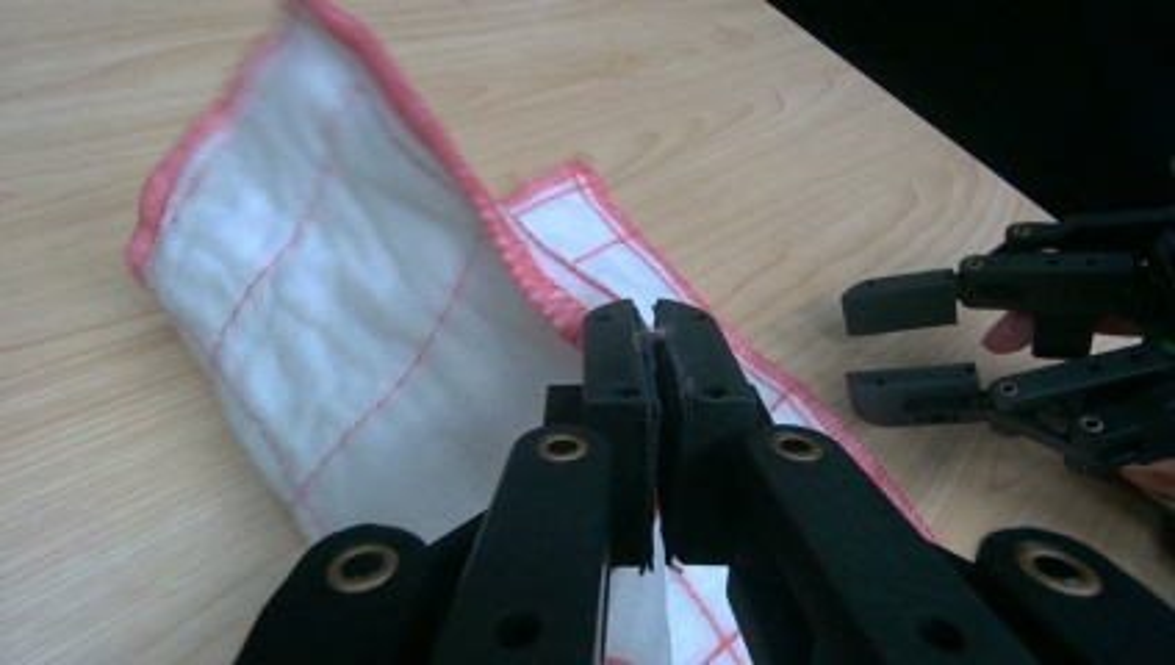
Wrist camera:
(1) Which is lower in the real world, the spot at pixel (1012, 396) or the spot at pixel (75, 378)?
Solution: The spot at pixel (75, 378).
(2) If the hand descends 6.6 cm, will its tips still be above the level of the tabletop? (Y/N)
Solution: Y.
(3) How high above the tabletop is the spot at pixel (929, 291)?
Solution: About 4.3 cm.
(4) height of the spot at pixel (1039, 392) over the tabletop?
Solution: About 6.1 cm.
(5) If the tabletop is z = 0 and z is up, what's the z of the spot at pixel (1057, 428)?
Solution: About 5.7 cm.
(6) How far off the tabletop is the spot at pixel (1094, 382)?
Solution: About 7.0 cm.
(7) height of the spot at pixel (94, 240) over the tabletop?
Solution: About 0.0 cm.
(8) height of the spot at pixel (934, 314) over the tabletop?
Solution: About 3.5 cm.
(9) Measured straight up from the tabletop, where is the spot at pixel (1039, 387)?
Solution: About 6.1 cm.
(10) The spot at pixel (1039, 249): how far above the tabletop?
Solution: About 6.6 cm.
